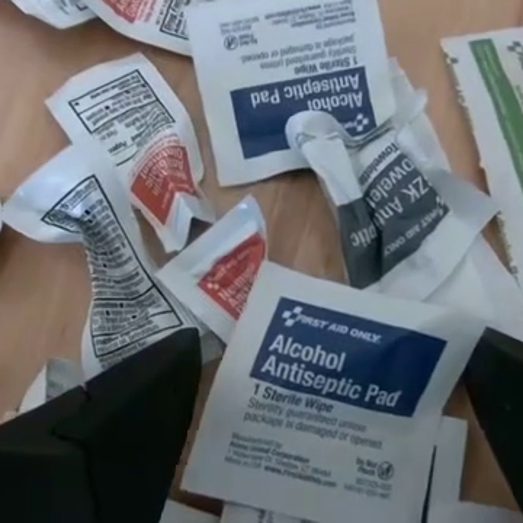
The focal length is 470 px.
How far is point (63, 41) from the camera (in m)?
0.141
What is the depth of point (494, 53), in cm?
13.3
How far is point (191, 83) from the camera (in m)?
0.132
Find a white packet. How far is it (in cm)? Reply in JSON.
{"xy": [346, 356], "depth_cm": 10.0}
